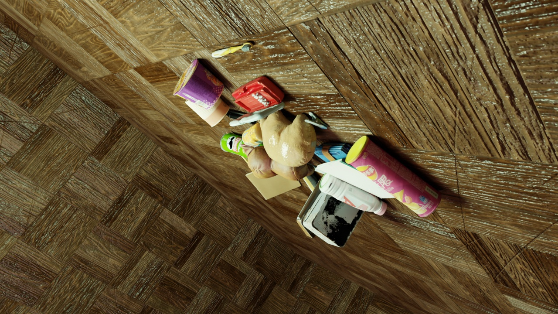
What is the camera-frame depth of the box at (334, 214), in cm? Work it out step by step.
Edge pixels: (305, 203), (352, 232)
Real span across the line of sight ~ 16.9 cm
Span in the image = sqrt((352 - 305)**2 + (232 - 203)**2) = 55 px
Focal length ~ 400 px
Depth = focal length * real span / span in the image = 400 * 16.9 / 55 = 122.9 cm
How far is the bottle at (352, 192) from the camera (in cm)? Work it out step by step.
Edge pixels: (320, 180), (385, 211)
Real span across the line of sight ~ 20.3 cm
Span in the image = sqrt((385 - 320)**2 + (211 - 180)**2) = 72 px
Depth = focal length * real span / span in the image = 400 * 20.3 / 72 = 112.8 cm
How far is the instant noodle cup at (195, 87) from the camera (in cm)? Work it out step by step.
Edge pixels: (181, 75), (217, 100)
Real span across the line of sight ~ 11.6 cm
Span in the image = sqrt((217 - 181)**2 + (100 - 75)**2) = 44 px
Depth = focal length * real span / span in the image = 400 * 11.6 / 44 = 105.5 cm
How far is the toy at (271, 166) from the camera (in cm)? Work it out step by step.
Edge pixels: (242, 146), (313, 173)
Real span across the line of sight ~ 21.4 cm
Span in the image = sqrt((313 - 242)**2 + (173 - 146)**2) = 76 px
Depth = focal length * real span / span in the image = 400 * 21.4 / 76 = 112.6 cm
